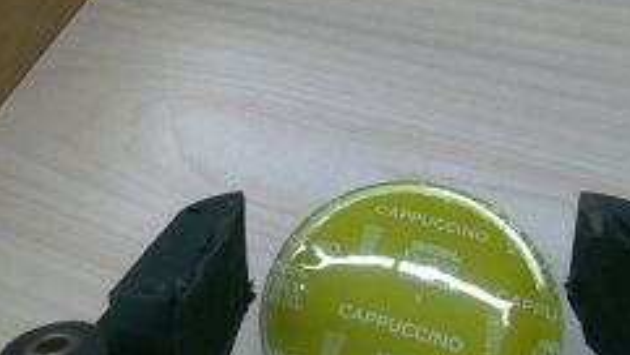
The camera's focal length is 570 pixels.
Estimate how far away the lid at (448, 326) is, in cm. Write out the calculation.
Real size ≈ 4.4 cm
Edges: (262, 326), (560, 326)
Size in the image = 560 - 262 = 298 px
Distance = focal length × real size / size in the image = 570 × 4.4 / 298 = 8.4 cm
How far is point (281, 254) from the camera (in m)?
0.090
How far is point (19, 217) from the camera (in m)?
0.155
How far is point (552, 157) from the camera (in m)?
0.159
